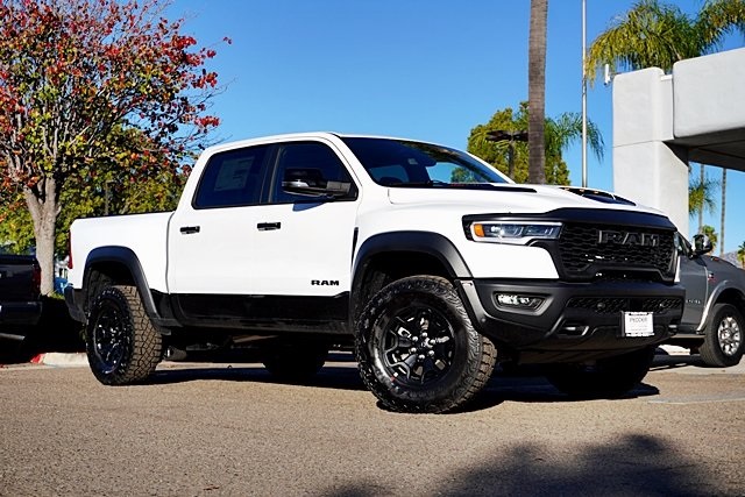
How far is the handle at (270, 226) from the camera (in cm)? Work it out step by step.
Endpoints: (256, 226), (281, 226)
Physical span: about 17.9 cm
Span in the image = 281 - 256 = 25 px
Focal length: about 1080 px
Depth = focal length * physical span / span in the image = 1080 * 17.9 / 25 = 773.3 cm
